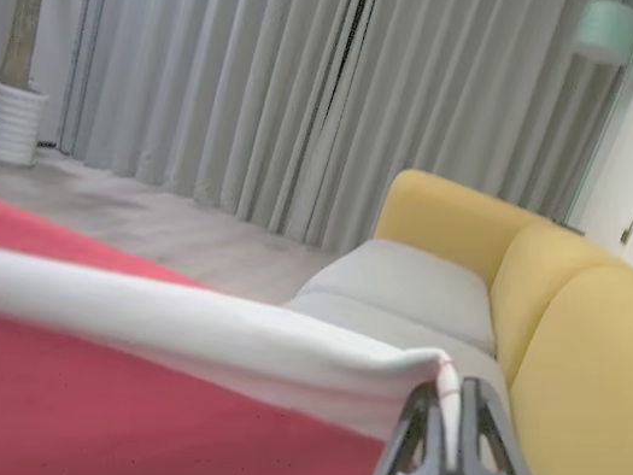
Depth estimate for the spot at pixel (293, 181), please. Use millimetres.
approximately 3633 mm
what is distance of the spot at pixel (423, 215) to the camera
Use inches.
approximately 103.0 in
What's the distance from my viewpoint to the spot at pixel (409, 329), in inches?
approximately 53.7 in
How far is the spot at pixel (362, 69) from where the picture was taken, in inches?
approximately 136.8 in
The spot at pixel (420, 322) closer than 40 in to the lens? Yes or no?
no
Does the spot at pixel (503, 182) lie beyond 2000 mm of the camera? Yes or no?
yes
